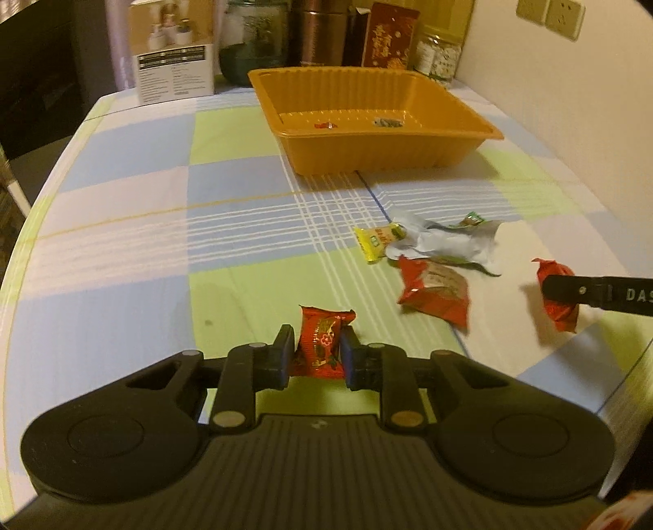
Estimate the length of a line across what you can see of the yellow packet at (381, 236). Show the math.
True size ≈ 3.7 cm
Edges: (360, 246), (401, 227)
Apparent size = √((401 - 360)² + (246 - 227)²) = 45 px
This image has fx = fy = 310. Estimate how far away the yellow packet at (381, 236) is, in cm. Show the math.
Depth = focal length × true size / apparent size = 310 × 3.7 / 45 = 25.5 cm
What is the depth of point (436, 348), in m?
0.191
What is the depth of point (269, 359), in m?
0.098
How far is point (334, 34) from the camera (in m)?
0.426
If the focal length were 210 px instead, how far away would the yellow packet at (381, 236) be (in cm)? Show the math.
Depth = focal length × true size / apparent size = 210 × 3.7 / 45 = 17.3 cm
